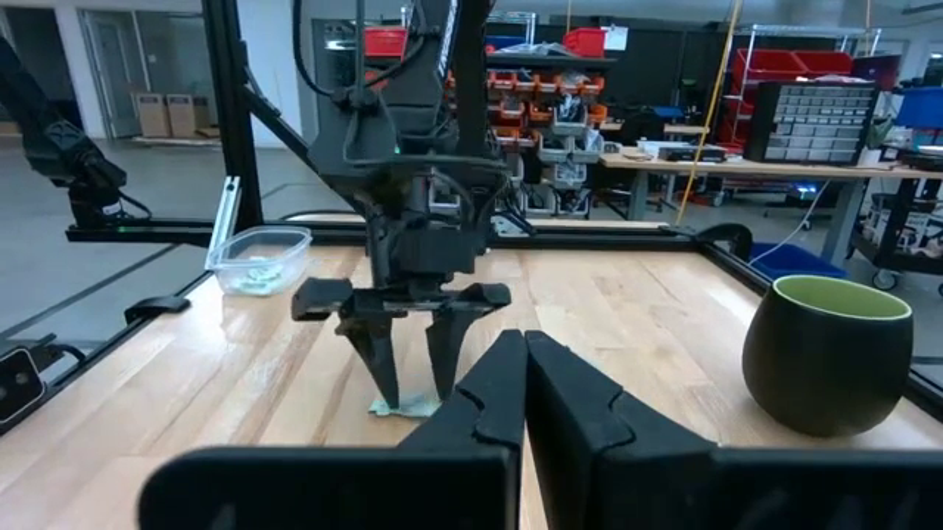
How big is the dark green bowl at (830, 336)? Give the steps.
Physical span ≈ 12.4 cm
Edge pixels: (807, 434), (846, 281)
Apparent span = √((846 − 807)² + (434 − 281)²) = 158 px
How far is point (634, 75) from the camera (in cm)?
360.8
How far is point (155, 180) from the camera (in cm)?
358.0
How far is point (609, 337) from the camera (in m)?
0.505
